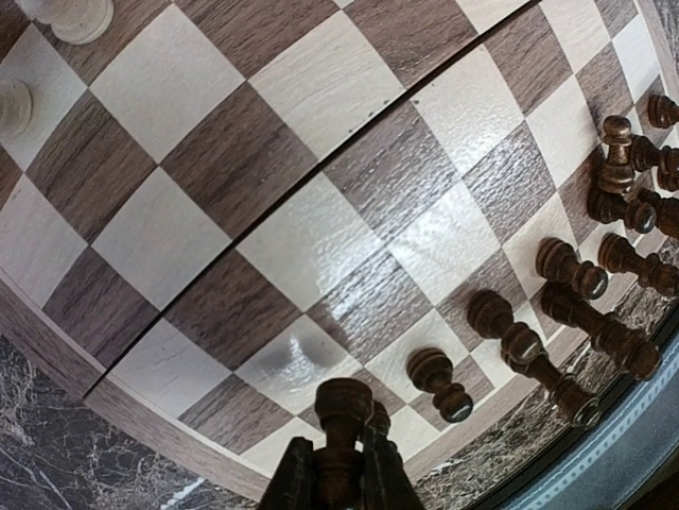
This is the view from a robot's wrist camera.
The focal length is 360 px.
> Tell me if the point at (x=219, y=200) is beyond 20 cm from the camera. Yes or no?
No.
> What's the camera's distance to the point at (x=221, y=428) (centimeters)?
About 11.6 cm.
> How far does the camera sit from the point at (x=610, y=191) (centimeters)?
About 10.3 cm.
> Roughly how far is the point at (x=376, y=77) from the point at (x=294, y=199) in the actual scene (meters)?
About 0.039 m.
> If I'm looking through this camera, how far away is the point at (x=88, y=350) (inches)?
About 3.8 in.
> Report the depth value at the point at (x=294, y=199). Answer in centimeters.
About 9.4 cm.
